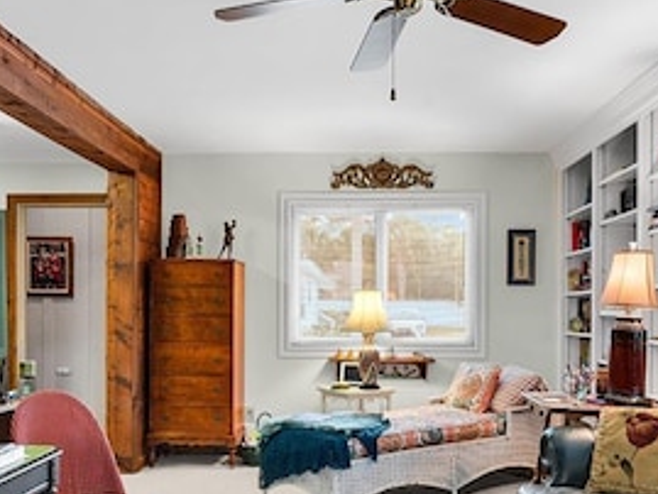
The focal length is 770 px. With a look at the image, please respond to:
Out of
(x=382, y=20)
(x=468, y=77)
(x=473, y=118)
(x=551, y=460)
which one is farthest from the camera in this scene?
(x=473, y=118)

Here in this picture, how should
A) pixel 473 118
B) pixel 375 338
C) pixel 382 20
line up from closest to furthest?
pixel 382 20, pixel 473 118, pixel 375 338

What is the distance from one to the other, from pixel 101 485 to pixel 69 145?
2.35m

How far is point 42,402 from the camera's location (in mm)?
3503

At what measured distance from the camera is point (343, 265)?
21.7 feet

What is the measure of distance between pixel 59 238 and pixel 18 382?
1.25m

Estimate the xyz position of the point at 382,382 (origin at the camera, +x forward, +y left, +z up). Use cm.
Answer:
(644, -45, -116)

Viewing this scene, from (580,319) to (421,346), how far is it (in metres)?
1.29

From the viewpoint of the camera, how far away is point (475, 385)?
5.39m

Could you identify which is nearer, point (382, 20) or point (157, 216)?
point (382, 20)

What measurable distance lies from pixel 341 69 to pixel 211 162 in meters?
2.53

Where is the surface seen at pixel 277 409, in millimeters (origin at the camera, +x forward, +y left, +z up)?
(6475, 437, -1395)

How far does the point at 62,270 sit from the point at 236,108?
2.35 m

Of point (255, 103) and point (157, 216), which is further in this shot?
point (157, 216)

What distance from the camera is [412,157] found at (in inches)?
260

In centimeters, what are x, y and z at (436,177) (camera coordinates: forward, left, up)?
(660, -90, 56)

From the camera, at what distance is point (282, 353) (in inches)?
255

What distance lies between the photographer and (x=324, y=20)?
360 centimetres

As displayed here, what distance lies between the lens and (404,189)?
6.60 m

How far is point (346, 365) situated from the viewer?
6.34 m

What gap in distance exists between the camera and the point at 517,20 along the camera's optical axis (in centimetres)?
280

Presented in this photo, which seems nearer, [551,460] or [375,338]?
[551,460]

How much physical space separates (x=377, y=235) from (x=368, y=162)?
615 millimetres
